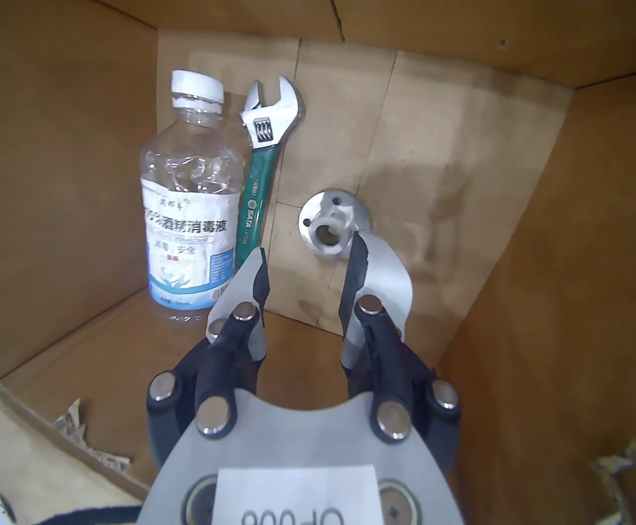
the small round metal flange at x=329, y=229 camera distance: 19 centimeters
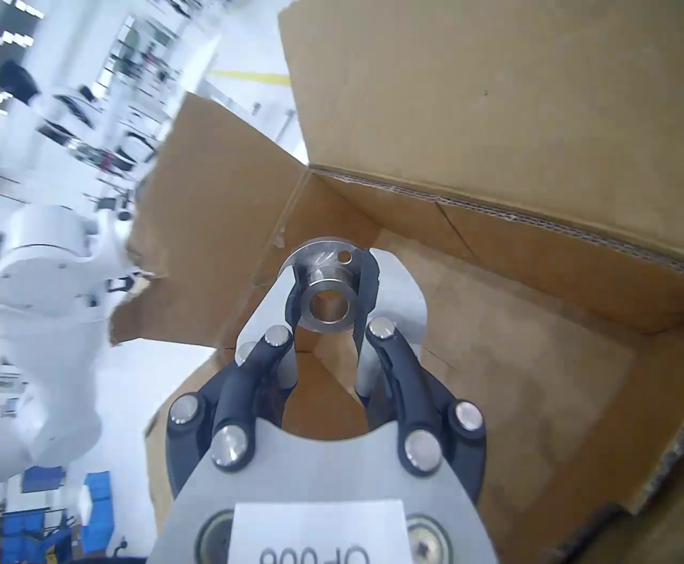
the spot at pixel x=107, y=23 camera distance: 419 centimeters
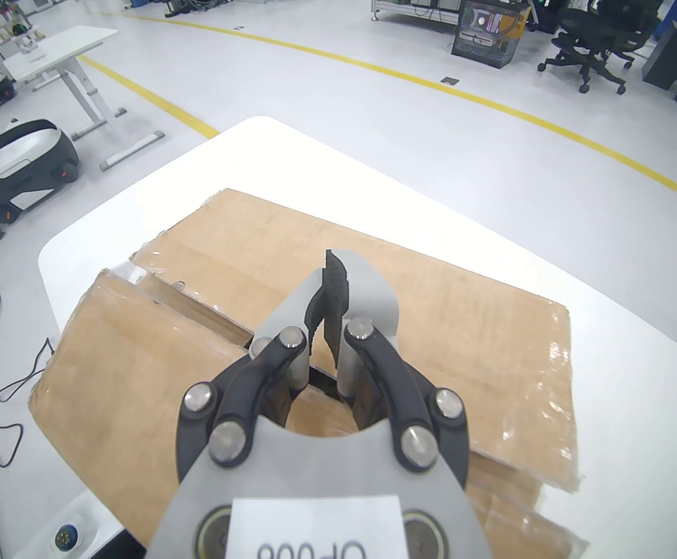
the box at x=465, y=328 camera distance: 17 centimeters
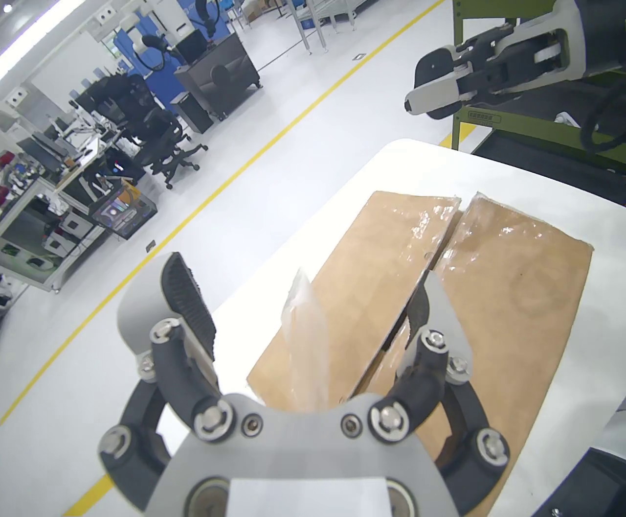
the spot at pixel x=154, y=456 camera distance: 6 centimeters
